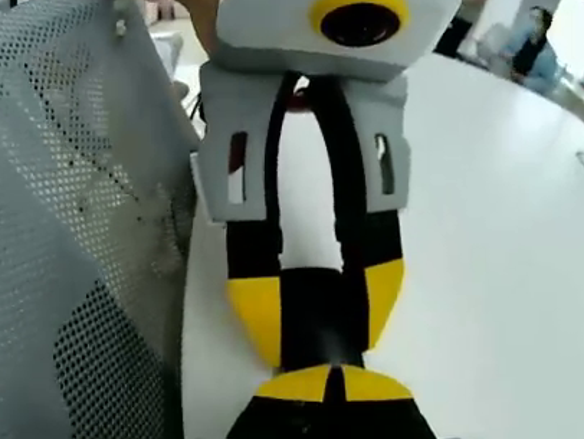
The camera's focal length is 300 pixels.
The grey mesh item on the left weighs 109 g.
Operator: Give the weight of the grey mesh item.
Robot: 109 g
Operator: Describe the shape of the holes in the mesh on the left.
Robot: Small and roughly round
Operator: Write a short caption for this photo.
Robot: Gripper over a white table beside grey mesh
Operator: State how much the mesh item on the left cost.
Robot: The photo doesn't show what the mesh item cost, so I can't tell.
Operator: How far back from the lens is the spot at pixel (494, 79)? (Unit: meters) Tell me briefly.
Robot: 0.617 m from the camera.
